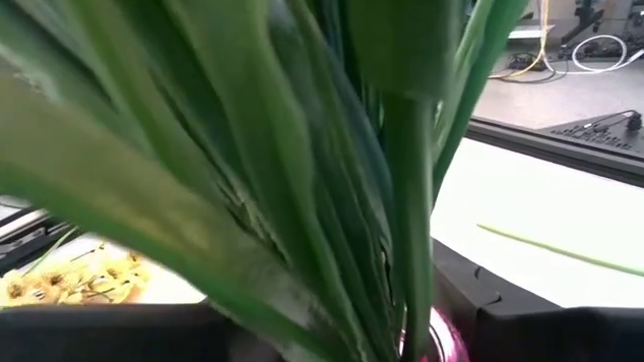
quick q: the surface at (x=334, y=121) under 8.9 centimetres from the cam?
yes
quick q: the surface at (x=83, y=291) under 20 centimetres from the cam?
no
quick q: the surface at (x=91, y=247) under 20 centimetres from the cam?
no
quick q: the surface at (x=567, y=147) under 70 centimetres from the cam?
yes
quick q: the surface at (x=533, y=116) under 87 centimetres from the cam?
no
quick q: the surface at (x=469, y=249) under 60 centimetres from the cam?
yes
